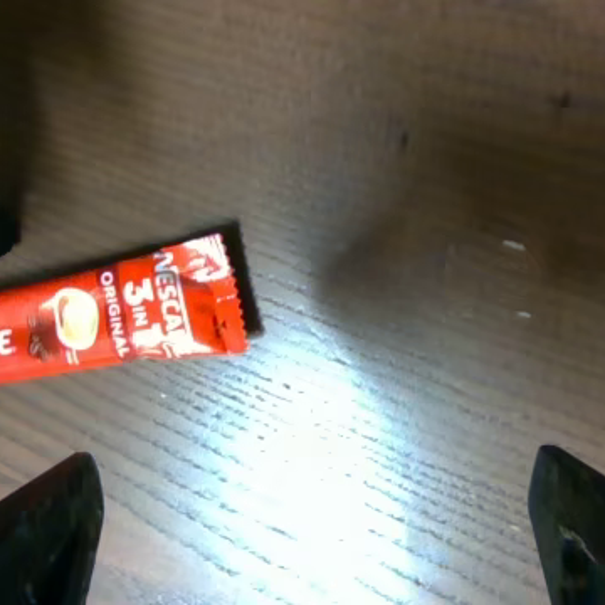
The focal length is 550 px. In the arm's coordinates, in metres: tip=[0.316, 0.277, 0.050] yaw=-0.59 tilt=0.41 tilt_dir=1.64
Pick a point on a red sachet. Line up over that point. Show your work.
Red sachet: at (148, 308)
Where the gripper would land: (362, 403)
Gap right in the image ≈ -0.062 m
Gap up in the image ≈ 0.026 m
Image right, in the arm's axes = (cos(yaw), sin(yaw)) = (cos(-0.59), sin(-0.59)) = (0.831, -0.556)
Image up, in the arm's axes = (-sin(yaw), cos(yaw)) = (0.556, 0.831)
Move = gap right × image right + gap up × image up = -0.062 × (0.831, -0.556) + 0.026 × (0.556, 0.831) = (-0.037, 0.056) m
Target = tip + move = (0.316, 0.277) + (-0.037, 0.056) = (0.279, 0.333) m
Distance to move = √((-0.037)² + 0.056²) = 0.067 m
Lined up before moving (within 0.02 m)? 0.067 ≥ 0.02, so no
